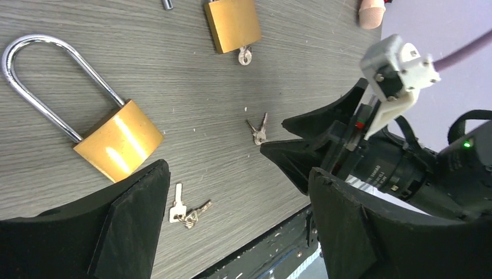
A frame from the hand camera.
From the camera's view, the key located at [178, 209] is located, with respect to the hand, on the left.
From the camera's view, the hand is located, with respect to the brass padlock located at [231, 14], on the right.
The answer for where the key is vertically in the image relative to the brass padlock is down.
